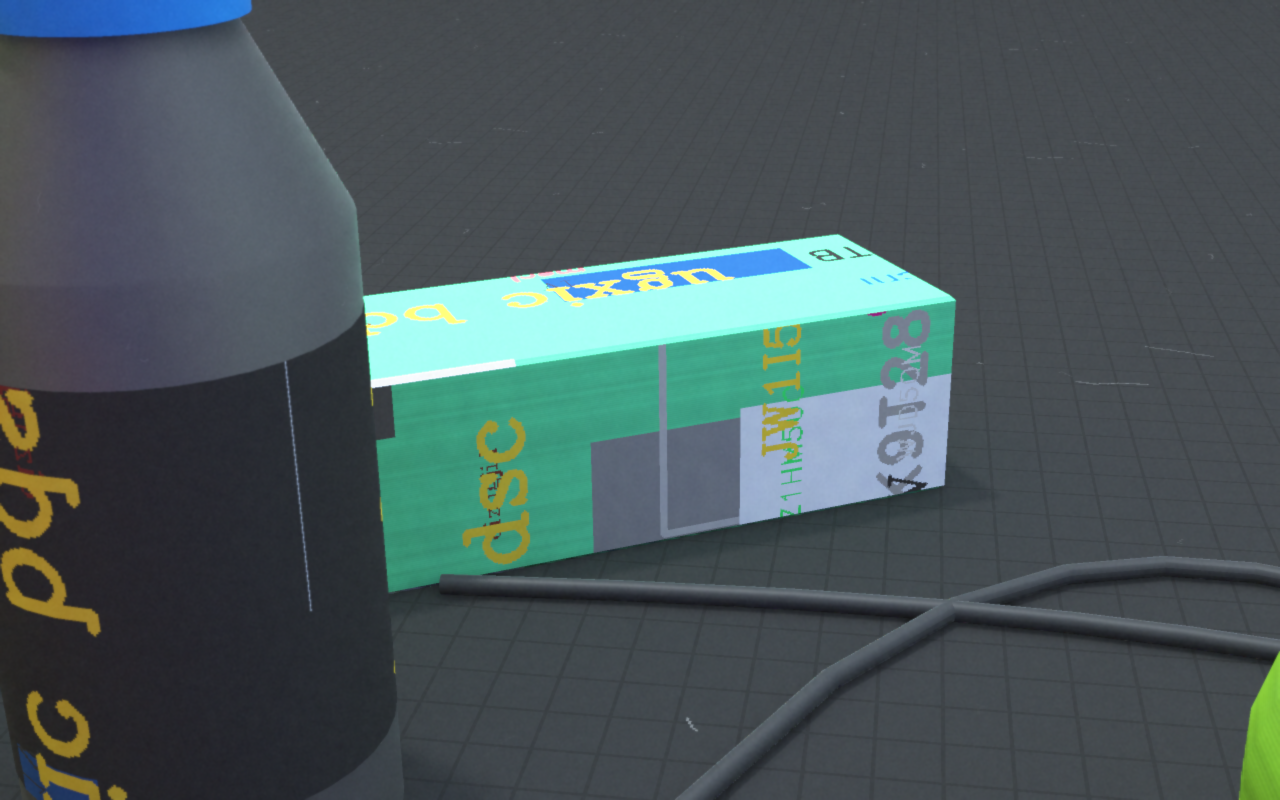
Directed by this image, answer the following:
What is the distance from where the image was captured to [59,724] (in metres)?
0.19

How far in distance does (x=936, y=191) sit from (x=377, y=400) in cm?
30.1

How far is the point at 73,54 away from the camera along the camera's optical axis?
0.562 ft

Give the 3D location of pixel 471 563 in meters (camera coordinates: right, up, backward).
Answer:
(-0.029, -0.029, -0.283)

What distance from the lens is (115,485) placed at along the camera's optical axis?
0.18 metres

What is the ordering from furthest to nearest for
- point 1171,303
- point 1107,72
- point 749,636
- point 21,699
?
point 1107,72
point 1171,303
point 749,636
point 21,699

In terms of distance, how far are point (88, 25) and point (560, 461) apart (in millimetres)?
131

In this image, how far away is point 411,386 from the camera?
0.27 metres

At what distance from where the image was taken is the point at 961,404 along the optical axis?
0.36 m

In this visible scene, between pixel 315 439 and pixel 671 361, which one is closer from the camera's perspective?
pixel 315 439

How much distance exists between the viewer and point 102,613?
0.605ft

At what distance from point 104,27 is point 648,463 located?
0.467 ft

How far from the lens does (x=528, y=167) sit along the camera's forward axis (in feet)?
1.84

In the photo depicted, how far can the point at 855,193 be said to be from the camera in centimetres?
52.3

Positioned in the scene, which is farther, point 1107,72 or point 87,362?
point 1107,72

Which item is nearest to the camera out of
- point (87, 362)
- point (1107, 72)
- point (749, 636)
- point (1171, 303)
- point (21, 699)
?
point (87, 362)

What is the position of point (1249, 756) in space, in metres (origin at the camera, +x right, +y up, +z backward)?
(0.062, -0.036, -0.166)

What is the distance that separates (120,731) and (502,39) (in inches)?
25.73

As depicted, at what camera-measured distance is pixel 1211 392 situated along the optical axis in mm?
361

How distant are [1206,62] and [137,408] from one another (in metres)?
0.65

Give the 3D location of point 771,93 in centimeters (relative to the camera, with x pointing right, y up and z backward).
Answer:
(5.5, 12.7, -67.3)

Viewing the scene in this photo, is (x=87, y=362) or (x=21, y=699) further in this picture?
(x=21, y=699)

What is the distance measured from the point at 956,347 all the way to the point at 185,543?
0.805 ft
